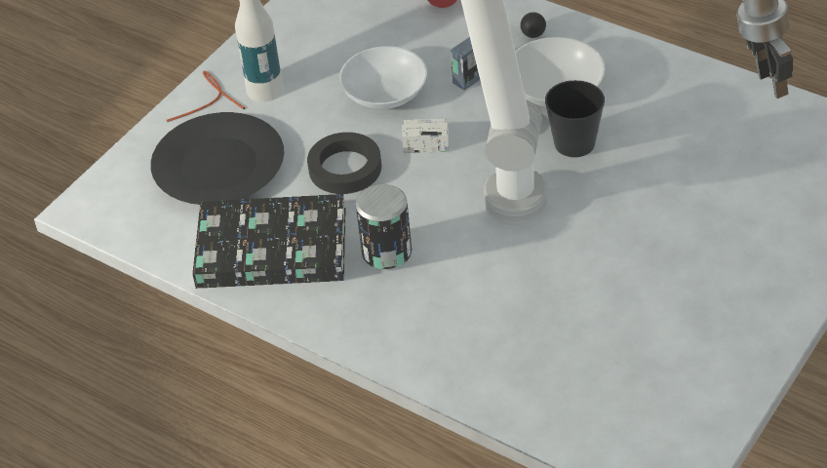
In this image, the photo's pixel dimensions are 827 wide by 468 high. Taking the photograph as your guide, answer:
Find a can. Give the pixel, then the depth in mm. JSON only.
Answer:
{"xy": [383, 226], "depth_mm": 2414}

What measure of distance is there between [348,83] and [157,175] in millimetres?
349

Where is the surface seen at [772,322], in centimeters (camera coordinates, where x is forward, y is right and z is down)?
(236.8, 50.0, 12.3)

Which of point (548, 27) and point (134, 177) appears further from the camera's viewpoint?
point (548, 27)

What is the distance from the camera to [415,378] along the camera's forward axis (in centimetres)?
234.0

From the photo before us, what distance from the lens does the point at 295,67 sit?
2.812 metres

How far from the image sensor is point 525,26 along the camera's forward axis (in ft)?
9.184

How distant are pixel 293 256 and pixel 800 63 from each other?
1607mm

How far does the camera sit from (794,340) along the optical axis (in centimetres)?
234.2

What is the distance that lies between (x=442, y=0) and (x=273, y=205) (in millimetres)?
535

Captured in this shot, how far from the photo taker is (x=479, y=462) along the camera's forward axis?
298.9 cm

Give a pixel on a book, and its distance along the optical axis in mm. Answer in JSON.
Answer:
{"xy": [270, 241], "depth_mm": 2497}

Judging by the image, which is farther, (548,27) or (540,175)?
(548,27)

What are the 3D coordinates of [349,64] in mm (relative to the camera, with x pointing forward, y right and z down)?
(2759, -104, -274)

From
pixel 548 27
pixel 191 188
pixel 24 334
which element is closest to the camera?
pixel 191 188

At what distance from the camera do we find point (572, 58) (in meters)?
2.752

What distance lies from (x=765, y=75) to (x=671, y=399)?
18.10 inches

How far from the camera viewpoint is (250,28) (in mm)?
2654

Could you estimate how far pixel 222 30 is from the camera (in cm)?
386.7
